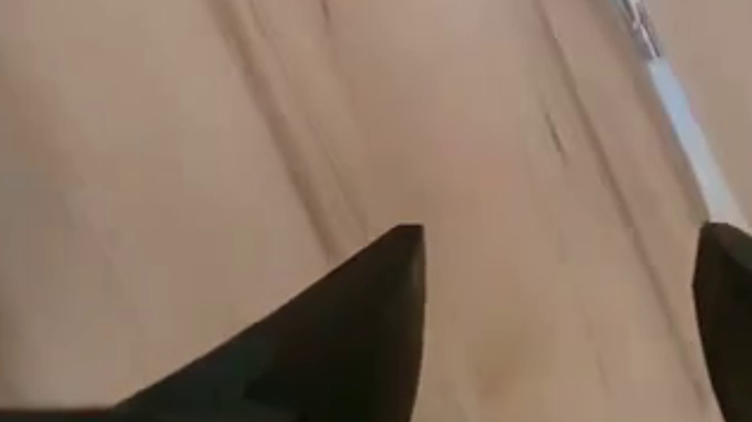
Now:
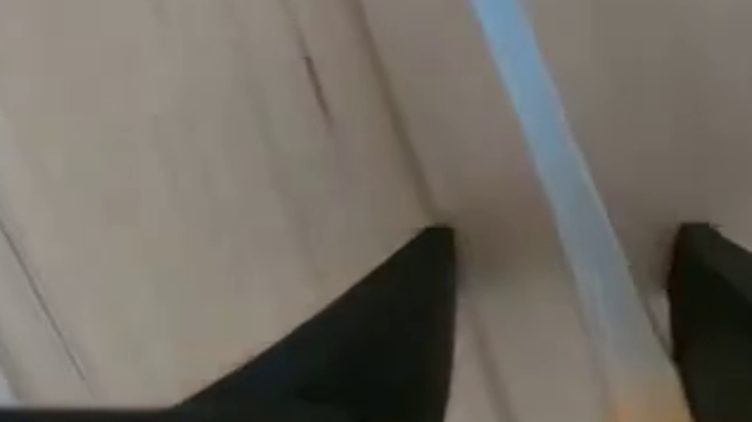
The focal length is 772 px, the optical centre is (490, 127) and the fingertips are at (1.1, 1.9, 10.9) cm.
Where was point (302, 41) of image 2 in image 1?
[547, 113]
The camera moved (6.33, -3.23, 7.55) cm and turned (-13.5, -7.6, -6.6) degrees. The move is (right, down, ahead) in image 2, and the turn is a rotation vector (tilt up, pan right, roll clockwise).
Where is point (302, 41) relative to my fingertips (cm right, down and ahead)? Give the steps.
In image 1: (547, 113)
Lens distortion: small
Corrected for the turn = (547, 113) rotated by (13.5, 7.6, 6.6) degrees = (668, -62)
Disparity in x = 668 - 302 = 366 px
Pixels from centre = 668 - 490 = 178 px
Depth = (focal length * move right - pixels from centre * move ahead) / disparity = (772 * 6.33 - 178 * 7.55) / 366 = (4886.76 - 1343.9) / 366 = 3542.86 / 366 = 9.7 cm
Right of the camera = (x - centre x) * depth / focal length = (302 - 490) * 9.7 / 772 = -2.4 cm
Down from the camera = (y - centre y) * depth / focal length = (41 - 127) * 9.7 / 772 = -1.1 cm
Offset = (right, down, depth) - fingertips = (-2.4, -1.1, 9.7) - (1.1, 1.9, 10.9) = (-3.5, -3.0, -1.2) cm
Between the fingers? no
